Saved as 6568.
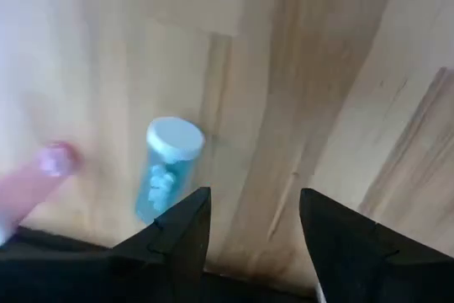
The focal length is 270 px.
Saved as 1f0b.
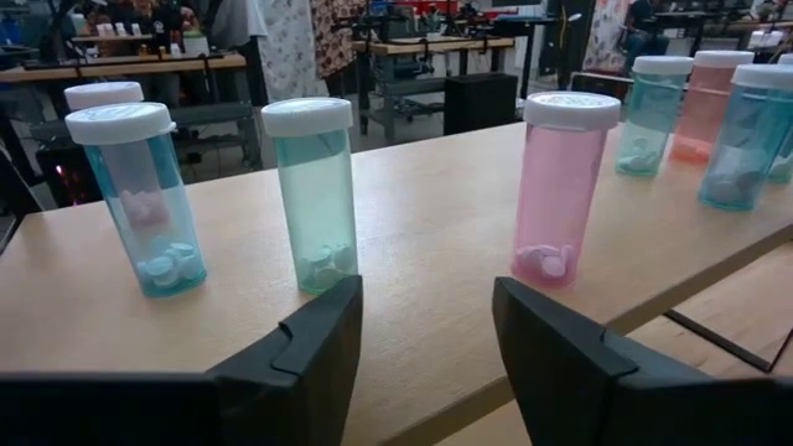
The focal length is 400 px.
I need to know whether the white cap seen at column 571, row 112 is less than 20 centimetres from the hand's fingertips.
Yes.
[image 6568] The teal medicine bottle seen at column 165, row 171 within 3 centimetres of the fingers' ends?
No.
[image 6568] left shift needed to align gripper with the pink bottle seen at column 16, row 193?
Yes.
